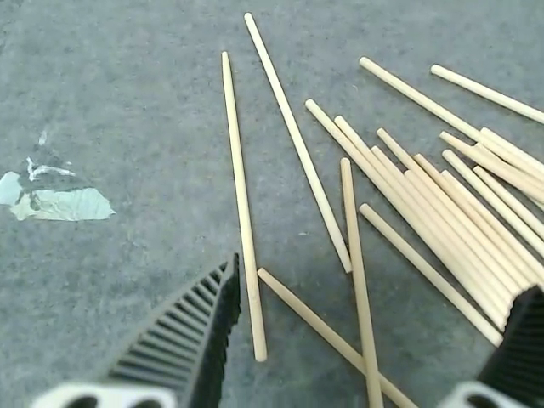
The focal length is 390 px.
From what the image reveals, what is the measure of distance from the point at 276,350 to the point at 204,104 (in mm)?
120

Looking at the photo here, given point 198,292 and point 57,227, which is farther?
point 57,227

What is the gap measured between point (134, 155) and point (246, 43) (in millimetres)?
85

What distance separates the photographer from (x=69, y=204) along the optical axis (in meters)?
0.173

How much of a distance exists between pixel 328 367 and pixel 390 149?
4.12 inches

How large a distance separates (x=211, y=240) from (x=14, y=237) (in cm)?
8.4

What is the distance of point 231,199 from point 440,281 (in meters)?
0.098

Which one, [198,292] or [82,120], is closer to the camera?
[198,292]

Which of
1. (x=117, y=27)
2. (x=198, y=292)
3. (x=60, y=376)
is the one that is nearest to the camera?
(x=198, y=292)

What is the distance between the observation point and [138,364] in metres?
0.082

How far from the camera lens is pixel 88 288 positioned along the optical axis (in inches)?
6.35

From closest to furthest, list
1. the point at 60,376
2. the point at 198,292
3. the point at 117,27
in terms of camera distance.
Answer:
the point at 198,292 → the point at 60,376 → the point at 117,27

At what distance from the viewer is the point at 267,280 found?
0.528ft

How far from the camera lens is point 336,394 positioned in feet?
0.494

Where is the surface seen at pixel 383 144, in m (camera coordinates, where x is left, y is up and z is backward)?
(-0.059, 0.028, -0.190)

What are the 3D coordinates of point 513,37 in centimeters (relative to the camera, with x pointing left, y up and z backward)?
(-13.8, 9.1, -21.4)

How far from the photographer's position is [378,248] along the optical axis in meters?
0.171

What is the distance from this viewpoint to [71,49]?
0.200m

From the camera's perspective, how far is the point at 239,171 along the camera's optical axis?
18.0cm

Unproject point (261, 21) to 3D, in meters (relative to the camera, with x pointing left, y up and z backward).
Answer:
(0.002, 0.098, -0.212)

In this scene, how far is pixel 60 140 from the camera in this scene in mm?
183

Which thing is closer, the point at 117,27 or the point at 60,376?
the point at 60,376

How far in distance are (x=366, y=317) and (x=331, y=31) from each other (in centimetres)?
15.0
